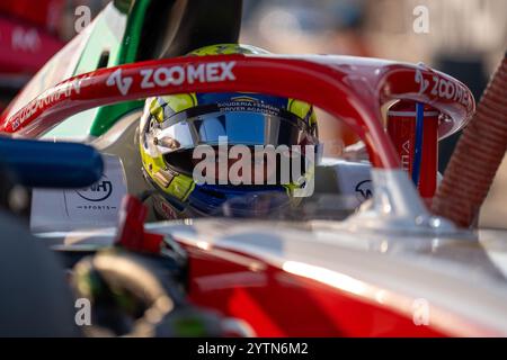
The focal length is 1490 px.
teleop here, will the racing helmet fit between the pads at 0.2 meters open? Answer in JSON. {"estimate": false}
The helmet visor @ (232, 131) — depth? [m] A rough figure will do. Answer in JSON. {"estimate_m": 2.2}
Find the depth of the racing helmet. [m] A rough figure will do. Answer in JSON. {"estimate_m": 2.2}
